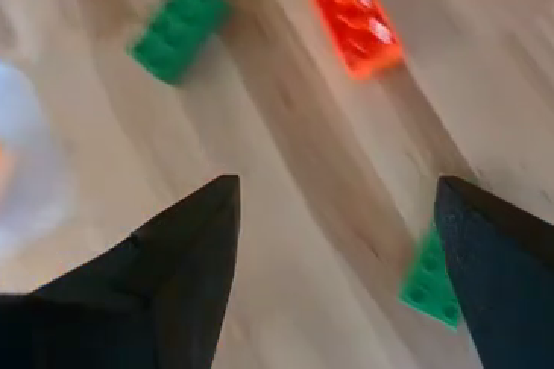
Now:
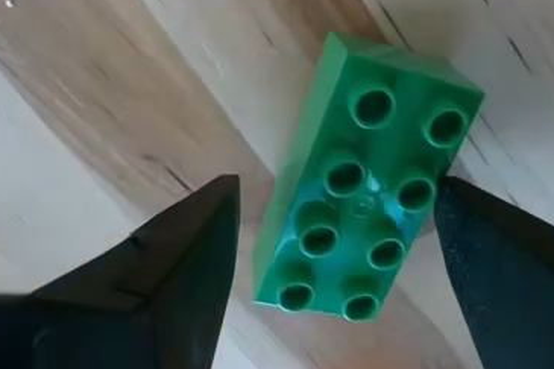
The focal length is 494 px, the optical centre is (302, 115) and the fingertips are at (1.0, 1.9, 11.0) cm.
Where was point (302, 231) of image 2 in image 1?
[424, 262]
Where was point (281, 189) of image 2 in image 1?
[419, 251]
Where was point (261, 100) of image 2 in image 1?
[413, 202]
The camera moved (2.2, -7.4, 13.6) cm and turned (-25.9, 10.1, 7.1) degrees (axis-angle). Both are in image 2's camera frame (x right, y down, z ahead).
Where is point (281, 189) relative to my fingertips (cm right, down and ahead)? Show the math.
In image 1: (419, 251)
Lens distortion: small
Without the rotation = (419, 251) rotated by (25.9, -10.1, -7.1) degrees = (329, 13)
Shift in y = 13 − 189 = -176 px
Pixels from centre = 13 − 115 = -102 px
Depth = (focal length × move down − pixels from centre × move ahead) / shift = (494 × (-7.4) − (-102) × 13.6) / (-176) = (-3655.6 − (-1387.2)) / (-176) = -2268.4 / (-176) = 12.9 cm
Right of the camera = (x − centre x) × depth / focal length = (281 − 302) × 12.9 / 494 = -0.5 cm
Down from the camera = (y − centre y) × depth / focal length = (189 − 115) × 12.9 / 494 = 1.9 cm
From the fingertips = (right, down, depth) − fingertips = (-0.5, 1.9, 12.9) − (1.0, 1.9, 11.0) = (-1.5, 0.0, 1.9) cm
If I closed now, would that point be between the fingertips? no
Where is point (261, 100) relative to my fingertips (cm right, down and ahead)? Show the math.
In image 1: (413, 202)
Lens distortion: small
Without the rotation = (413, 202) rotated by (25.9, -10.1, -7.1) degrees = (320, -34)
Shift in y = -34 − 100 = -134 px
Pixels from centre = -34 − 115 = -149 px
Depth = (focal length × move down − pixels from centre × move ahead) / shift = (494 × (-7.4) − (-149) × 13.6) / (-134) = (-3655.6 − (-2026.4)) / (-134) = -1629.2 / (-134) = 12.2 cm
Right of the camera = (x − centre x) × depth / focal length = (261 − 302) × 12.2 / 494 = -1.0 cm
Down from the camera = (y − centre y) × depth / focal length = (100 − 115) × 12.2 / 494 = -0.4 cm
From the fingertips = (right, down, depth) − fingertips = (-1.0, -0.4, 12.2) − (1.0, 1.9, 11.0) = (-2.0, -2.3, 1.2) cm
If I closed now, would that point be between the fingertips? no
